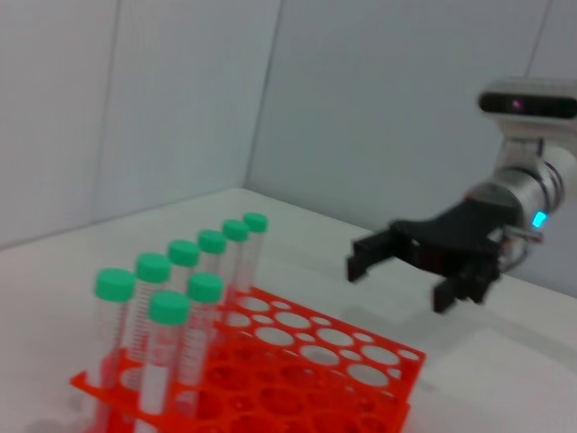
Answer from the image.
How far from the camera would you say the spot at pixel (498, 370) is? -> around 23.7in
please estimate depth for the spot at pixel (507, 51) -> around 34.1in
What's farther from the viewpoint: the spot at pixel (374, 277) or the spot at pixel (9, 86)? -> the spot at pixel (374, 277)
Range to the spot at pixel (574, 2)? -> around 32.4in
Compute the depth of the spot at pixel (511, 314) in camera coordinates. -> around 30.2in
